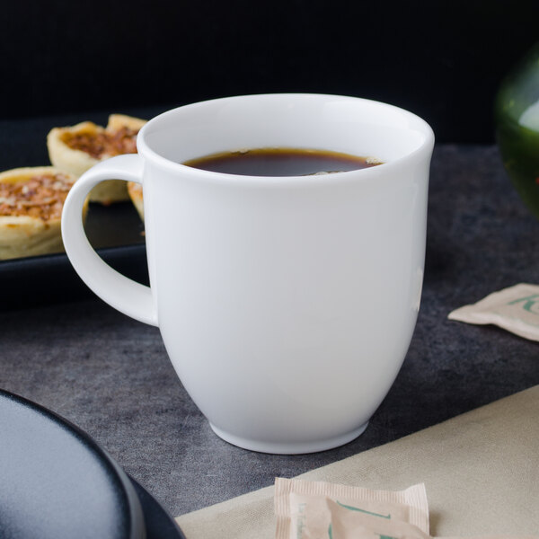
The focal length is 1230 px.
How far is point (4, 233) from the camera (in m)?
0.50
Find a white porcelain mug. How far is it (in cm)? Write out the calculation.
Position in the image: (275, 261)
Edges: (240, 97), (313, 450)
Span in the image = √((313 - 240)² + (450 - 97)²) = 360 px
Actual span ≈ 11.0 cm
Distance = focal length × actual span / span in the image = 1230 × 11.0 / 360 = 37.6 cm
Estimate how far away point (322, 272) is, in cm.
36.1
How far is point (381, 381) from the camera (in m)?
0.39
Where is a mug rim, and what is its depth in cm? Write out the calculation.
Position in the image: (285, 179)
Edges: (136, 146), (433, 144)
Span in the image = √((433 - 136)² + (146 - 144)²) = 297 px
Actual span ≈ 8.7 cm
Distance = focal length × actual span / span in the image = 1230 × 8.7 / 297 = 36.0 cm
